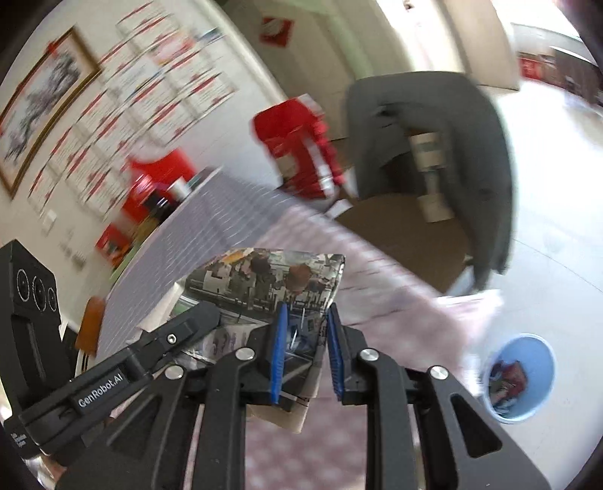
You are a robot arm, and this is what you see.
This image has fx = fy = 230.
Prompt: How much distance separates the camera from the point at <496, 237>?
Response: about 43.1 centimeters

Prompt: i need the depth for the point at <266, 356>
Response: about 7.6 centimeters

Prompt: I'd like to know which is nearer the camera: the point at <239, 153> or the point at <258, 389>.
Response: the point at <258, 389>

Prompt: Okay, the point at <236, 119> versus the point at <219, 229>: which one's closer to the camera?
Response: the point at <219, 229>

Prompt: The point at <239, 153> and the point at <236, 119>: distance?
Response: about 22.1 centimeters

